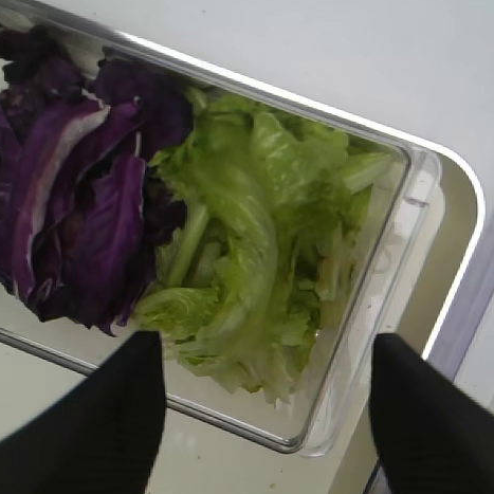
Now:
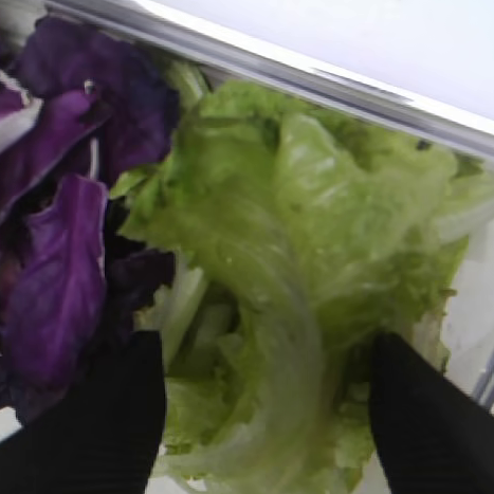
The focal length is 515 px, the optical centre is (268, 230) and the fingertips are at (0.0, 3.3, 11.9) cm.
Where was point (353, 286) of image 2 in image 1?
[293, 198]
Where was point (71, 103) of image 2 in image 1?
[124, 110]
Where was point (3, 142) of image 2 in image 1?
[86, 130]
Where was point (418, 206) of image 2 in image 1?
[327, 158]
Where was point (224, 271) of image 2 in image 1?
[219, 209]
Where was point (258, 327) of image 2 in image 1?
[239, 250]
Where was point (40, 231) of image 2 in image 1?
[101, 190]
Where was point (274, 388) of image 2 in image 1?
[250, 290]
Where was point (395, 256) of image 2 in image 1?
[313, 182]
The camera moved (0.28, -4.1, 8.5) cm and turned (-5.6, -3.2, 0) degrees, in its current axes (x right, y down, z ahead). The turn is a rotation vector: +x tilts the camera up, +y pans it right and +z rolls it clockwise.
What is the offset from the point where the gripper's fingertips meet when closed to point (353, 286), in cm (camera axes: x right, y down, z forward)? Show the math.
In image 1: (293, 198)
Lens distortion: small
Without the rotation = (293, 198) rotated by (5.6, 3.2, 0) degrees = (322, 147)
Shift in y = 147 - 286 = -139 px
Pixels from centre = 147 - 230 = -83 px
Depth = (focal length * move down - pixels from centre * move ahead) / shift = (515 * (-4.1) - (-83) * 8.5) / (-139) = (-2111.5 - (-705.5)) / (-139) = -1406 / (-139) = 10.1 cm
Right of the camera = (x - centre x) * depth / focal length = (353 - 268) * 10.1 / 515 = 1.7 cm
Down from the camera = (y - centre y) * depth / focal length = (286 - 230) * 10.1 / 515 = 1.1 cm
From the fingertips = (right, down, depth) - fingertips = (1.7, 1.1, 10.1) - (0.0, 3.3, 11.9) = (1.7, -2.2, -1.8) cm
Between the fingers? no
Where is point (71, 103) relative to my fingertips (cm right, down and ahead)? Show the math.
In image 1: (124, 110)
Lens distortion: small
Without the rotation = (124, 110) rotated by (5.6, 3.2, 0) degrees = (151, 58)
Shift in x = 151 - 71 = 80 px
Pixels from centre = 151 - 268 = -117 px
Depth = (focal length * move right - pixels from centre * move ahead) / shift = (515 * 0.28 - (-117) * 8.5) / 80 = (144.2 - (-994.5)) / 80 = 1138.7 / 80 = 14.2 cm
Right of the camera = (x - centre x) * depth / focal length = (71 - 268) * 14.2 / 515 = -5.4 cm
Down from the camera = (y - centre y) * depth / focal length = (103 - 230) * 14.2 / 515 = -3.5 cm
From the fingertips = (right, down, depth) - fingertips = (-5.4, -3.5, 14.2) - (0.0, 3.3, 11.9) = (-5.4, -6.8, 2.3) cm
Between the fingers? no
